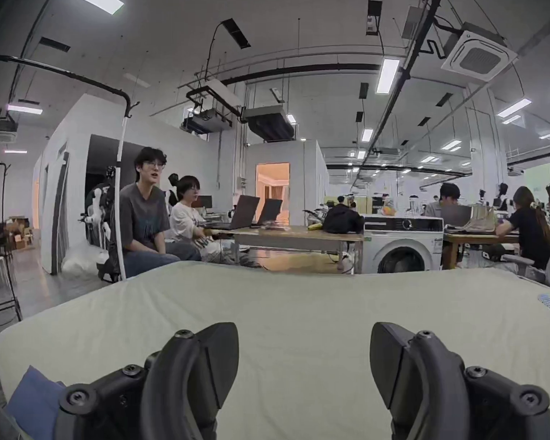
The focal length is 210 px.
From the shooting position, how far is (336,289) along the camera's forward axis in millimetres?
738

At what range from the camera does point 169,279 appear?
0.808m

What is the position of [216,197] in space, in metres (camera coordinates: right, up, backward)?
(-1.772, 0.682, -6.133)

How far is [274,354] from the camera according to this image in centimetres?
37.1

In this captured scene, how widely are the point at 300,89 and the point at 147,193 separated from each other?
6286 millimetres

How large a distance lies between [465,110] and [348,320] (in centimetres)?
762.9

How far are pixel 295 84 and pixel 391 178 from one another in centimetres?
485.7

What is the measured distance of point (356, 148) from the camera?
7254mm

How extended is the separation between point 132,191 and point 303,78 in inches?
237.27

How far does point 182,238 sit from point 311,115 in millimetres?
6739

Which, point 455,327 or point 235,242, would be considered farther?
point 235,242

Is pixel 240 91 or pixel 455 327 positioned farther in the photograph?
pixel 240 91

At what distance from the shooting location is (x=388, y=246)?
3.891 ft

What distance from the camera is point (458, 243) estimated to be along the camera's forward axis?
3.373 feet

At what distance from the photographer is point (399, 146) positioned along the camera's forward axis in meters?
6.961

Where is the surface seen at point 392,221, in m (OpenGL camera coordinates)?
(0.752, -0.005, -1.175)

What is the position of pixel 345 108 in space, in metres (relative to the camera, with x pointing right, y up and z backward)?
(2.336, 3.942, -6.264)

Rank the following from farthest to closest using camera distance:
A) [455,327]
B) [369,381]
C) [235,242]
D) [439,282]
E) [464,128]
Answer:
[464,128] → [235,242] → [439,282] → [455,327] → [369,381]

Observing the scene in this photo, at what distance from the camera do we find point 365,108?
19.827 ft

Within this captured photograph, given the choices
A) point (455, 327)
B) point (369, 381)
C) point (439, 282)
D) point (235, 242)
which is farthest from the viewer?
point (235, 242)

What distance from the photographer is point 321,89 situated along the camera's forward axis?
5.729m

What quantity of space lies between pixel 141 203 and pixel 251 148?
5646 millimetres

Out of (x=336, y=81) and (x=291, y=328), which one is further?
(x=336, y=81)
